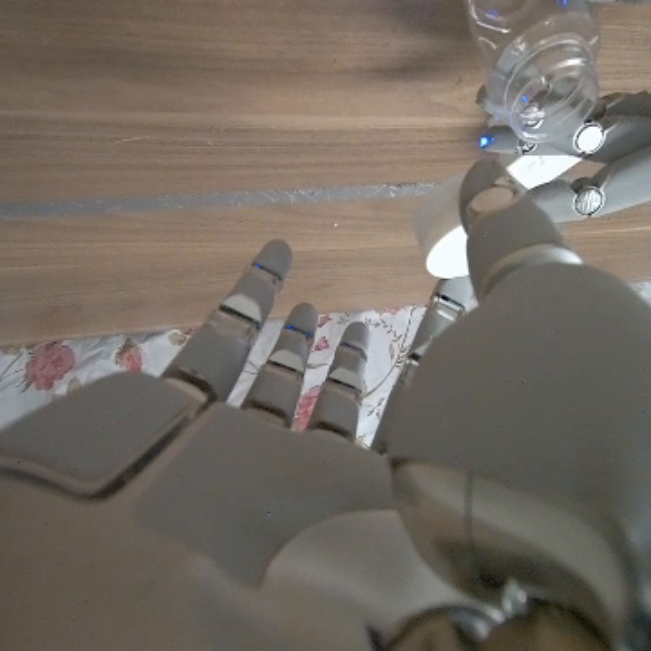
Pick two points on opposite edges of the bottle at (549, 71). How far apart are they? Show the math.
Actual size ~ 4.6 cm
Opposite edges: (487, 71), (594, 71)
Apparent size = 594 - 487 = 107 px
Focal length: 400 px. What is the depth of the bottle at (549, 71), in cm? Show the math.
Depth = focal length * actual size / apparent size = 400 * 4.6 / 107 = 17.2 cm
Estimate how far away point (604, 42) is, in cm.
30.9
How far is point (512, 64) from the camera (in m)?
0.180
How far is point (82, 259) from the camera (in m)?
0.410
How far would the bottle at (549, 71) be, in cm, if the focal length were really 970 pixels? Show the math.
Depth = focal length * actual size / apparent size = 970 * 4.6 / 107 = 41.7 cm
